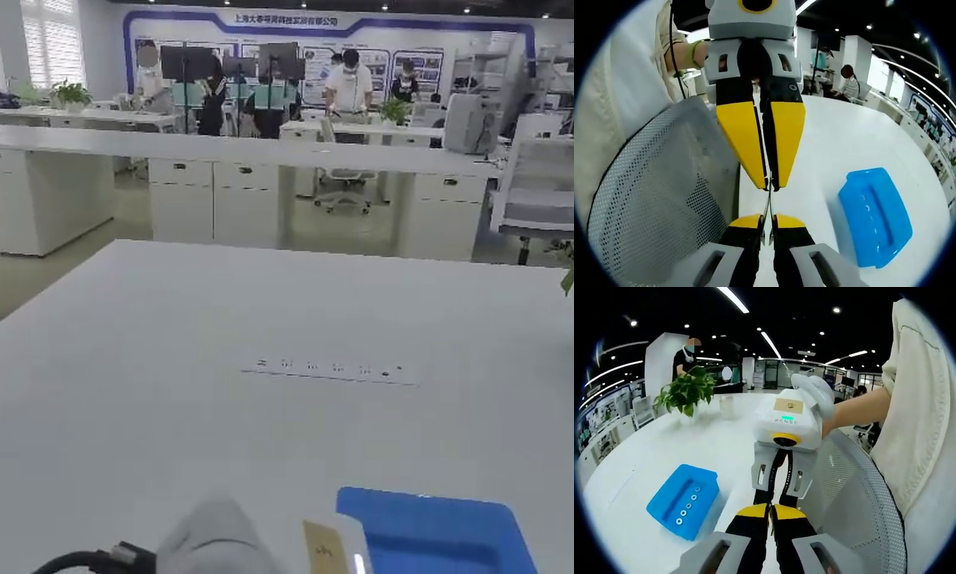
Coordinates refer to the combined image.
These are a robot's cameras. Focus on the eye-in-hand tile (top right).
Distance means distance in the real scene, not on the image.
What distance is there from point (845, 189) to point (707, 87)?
9.12 inches

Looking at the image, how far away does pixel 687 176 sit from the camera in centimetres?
15.2

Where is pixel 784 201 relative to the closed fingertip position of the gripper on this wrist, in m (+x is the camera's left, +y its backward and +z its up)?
(-0.024, -0.070, -0.016)

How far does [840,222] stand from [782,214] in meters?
0.101

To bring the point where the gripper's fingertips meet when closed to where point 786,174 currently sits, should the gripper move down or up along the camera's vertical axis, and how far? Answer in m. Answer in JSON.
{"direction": "up", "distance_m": 0.050}

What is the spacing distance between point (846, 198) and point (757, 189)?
156 millimetres

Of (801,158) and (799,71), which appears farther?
(801,158)

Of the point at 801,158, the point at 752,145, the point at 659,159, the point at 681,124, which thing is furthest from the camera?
the point at 801,158

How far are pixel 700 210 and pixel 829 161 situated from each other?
275mm

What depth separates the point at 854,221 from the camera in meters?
0.140

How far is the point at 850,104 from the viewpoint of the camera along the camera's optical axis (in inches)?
26.11

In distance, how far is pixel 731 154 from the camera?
0.830 feet

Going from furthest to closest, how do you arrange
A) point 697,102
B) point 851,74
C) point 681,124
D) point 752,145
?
1. point 851,74
2. point 697,102
3. point 681,124
4. point 752,145

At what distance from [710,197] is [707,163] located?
56mm

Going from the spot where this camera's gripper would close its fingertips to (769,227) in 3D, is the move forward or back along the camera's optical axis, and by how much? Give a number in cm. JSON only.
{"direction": "forward", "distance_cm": 3.8}

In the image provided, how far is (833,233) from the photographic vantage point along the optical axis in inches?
5.85

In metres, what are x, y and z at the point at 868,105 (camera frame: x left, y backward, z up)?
(-2.546, -2.189, 1.192)

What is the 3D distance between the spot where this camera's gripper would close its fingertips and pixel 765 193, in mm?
81

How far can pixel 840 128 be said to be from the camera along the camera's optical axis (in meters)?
0.389

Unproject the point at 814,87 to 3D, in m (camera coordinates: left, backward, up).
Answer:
(-0.910, -2.020, 1.255)

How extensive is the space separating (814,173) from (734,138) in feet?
0.711

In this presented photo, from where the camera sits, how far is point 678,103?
14.9 centimetres

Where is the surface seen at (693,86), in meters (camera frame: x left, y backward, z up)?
(2.024, -2.707, 1.861)

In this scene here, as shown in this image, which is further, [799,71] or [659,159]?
[659,159]

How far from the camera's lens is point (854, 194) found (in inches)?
6.03

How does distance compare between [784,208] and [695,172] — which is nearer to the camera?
[695,172]

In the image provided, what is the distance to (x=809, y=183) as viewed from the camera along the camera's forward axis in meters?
0.221
